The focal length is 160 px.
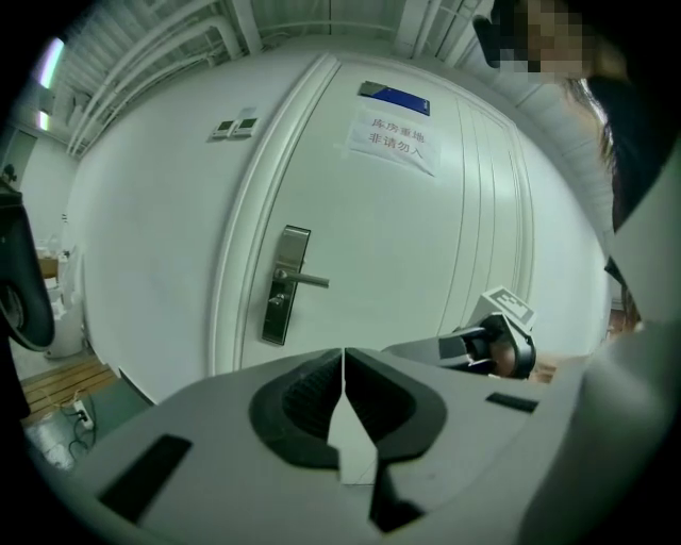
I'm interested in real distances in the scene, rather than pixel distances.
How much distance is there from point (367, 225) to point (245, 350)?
51.1 cm

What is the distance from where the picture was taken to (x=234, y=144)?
0.41m

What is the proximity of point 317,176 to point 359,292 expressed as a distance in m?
0.35

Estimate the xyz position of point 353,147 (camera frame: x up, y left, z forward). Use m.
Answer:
(0.382, -0.034, 0.414)

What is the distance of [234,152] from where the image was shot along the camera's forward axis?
405 mm

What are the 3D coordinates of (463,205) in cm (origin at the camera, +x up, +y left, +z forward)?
(21.4, -38.3, 41.8)

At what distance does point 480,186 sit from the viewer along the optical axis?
1.376ft

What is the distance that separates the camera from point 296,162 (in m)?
0.41

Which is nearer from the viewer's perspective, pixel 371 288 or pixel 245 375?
pixel 245 375

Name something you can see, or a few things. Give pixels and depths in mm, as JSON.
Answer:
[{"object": "paper sign", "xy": [391, 141], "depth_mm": 415}, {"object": "lock", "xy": [285, 284], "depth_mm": 402}]

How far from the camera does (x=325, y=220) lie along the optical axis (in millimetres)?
415

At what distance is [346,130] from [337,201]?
26.4 centimetres

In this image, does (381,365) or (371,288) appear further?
(371,288)

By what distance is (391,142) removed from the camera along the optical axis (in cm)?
41.5

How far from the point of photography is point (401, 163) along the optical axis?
416mm

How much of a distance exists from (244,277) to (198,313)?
21.7 centimetres

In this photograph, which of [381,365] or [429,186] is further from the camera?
[429,186]

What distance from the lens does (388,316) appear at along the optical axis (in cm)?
41.7
